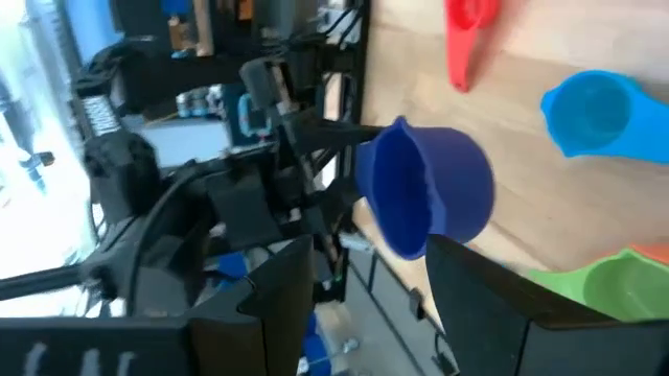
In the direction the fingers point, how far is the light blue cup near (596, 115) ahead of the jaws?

19.1 cm

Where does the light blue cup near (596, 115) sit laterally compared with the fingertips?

right by 20.9 cm

